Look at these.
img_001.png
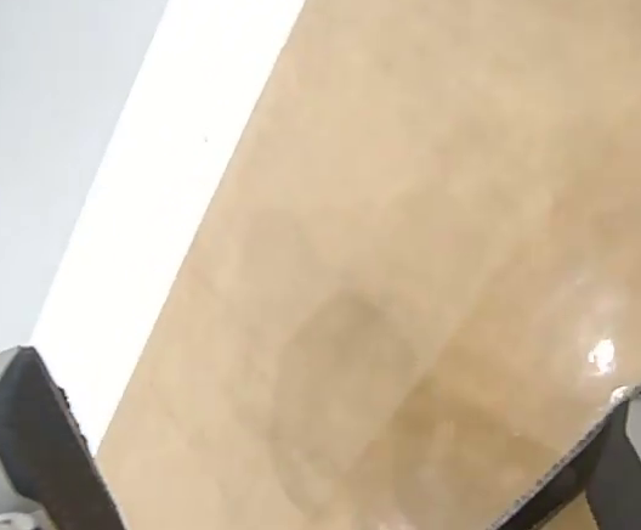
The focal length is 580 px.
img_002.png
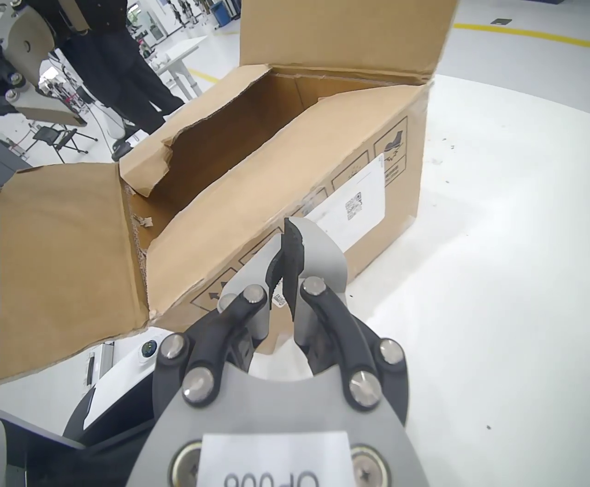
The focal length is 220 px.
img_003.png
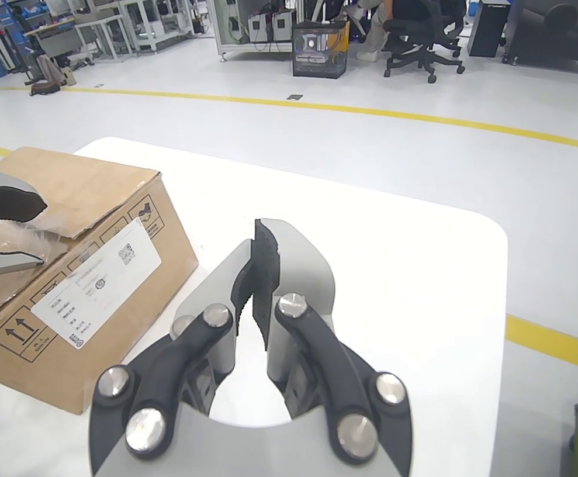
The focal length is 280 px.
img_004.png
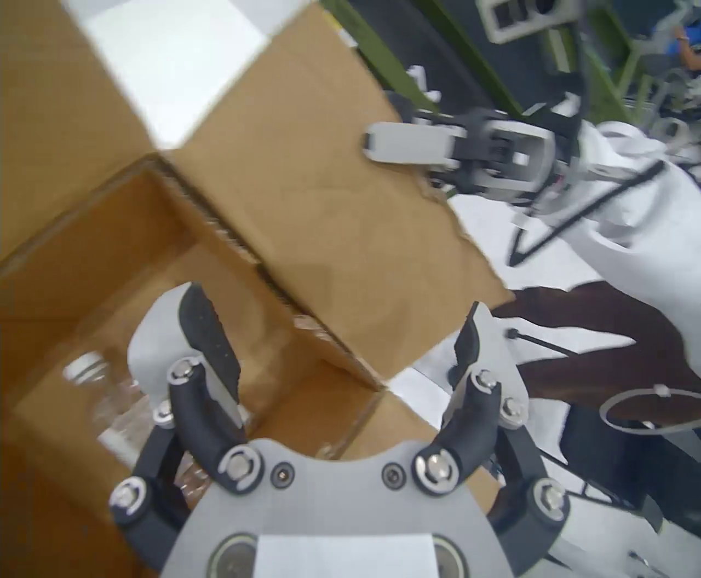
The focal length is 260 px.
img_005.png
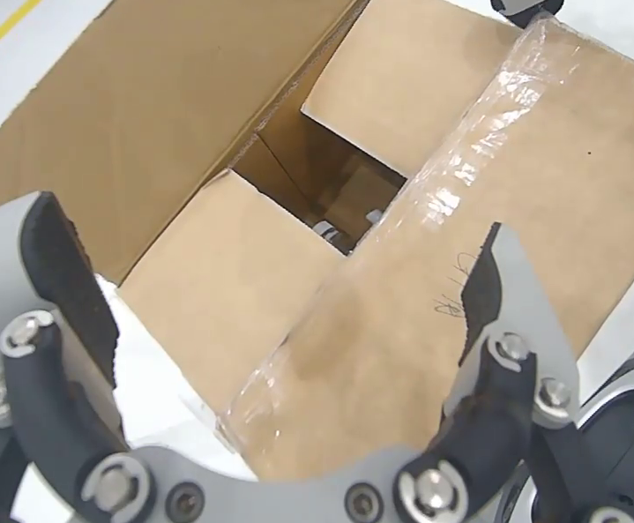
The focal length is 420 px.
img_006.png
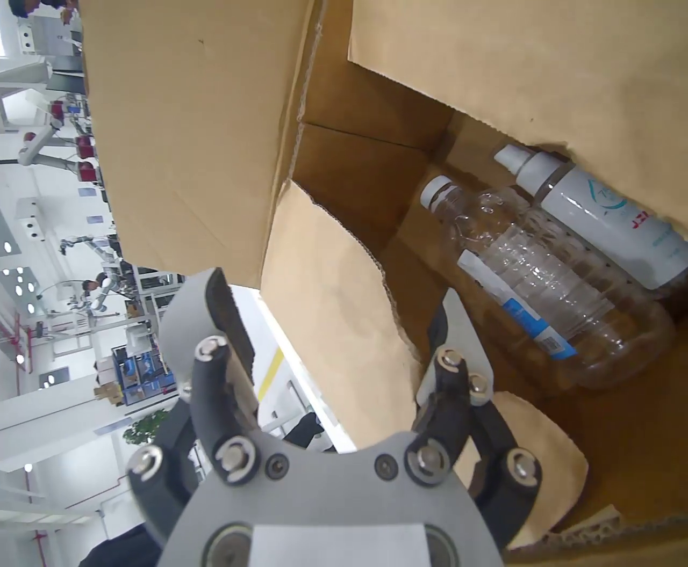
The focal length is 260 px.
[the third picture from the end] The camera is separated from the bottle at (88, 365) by 24.7 centimeters.
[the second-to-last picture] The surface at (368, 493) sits 6.7 centimeters from the camera.
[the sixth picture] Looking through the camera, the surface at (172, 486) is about 6.3 centimeters away.
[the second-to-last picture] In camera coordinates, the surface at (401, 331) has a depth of 23.4 centimeters.
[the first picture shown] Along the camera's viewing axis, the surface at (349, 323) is 14.7 centimeters out.
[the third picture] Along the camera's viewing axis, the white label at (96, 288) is 26.3 centimeters out.
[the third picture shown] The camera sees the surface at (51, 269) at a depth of 21.8 centimeters.
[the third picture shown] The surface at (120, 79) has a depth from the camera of 318.4 centimeters.
